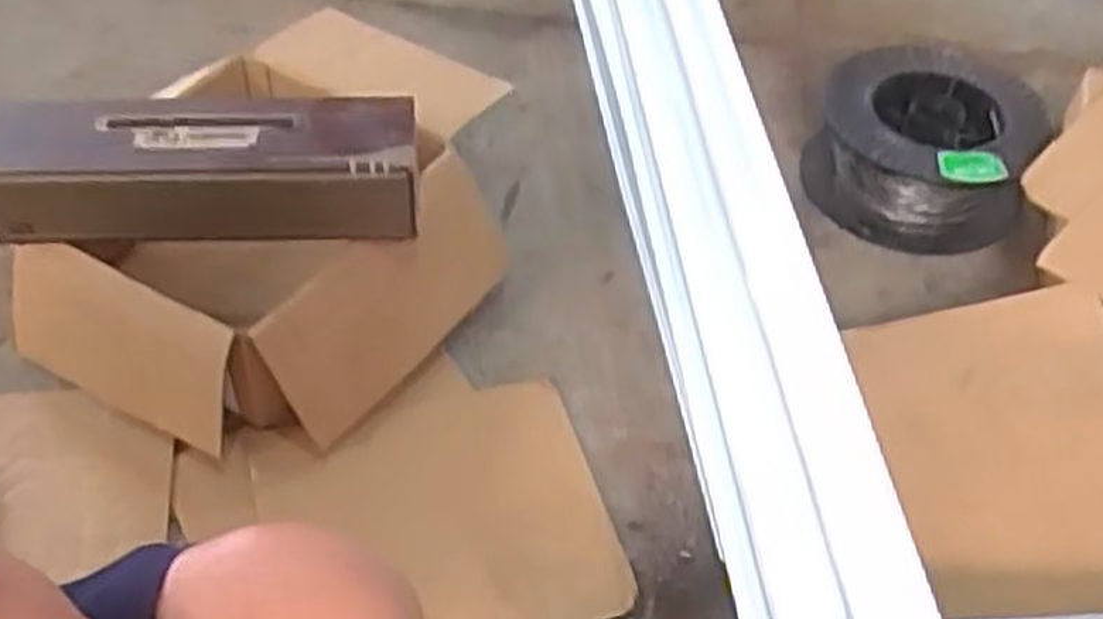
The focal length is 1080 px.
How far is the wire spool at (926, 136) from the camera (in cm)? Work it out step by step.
Edges: (802, 147), (1046, 145)
Real size ≈ 26.9 cm
Size in pixels = √((1046 - 802)² + (147 - 145)²) = 244 px
Distance = focal length × real size / size in pixels = 1080 × 26.9 / 244 = 119.1 cm
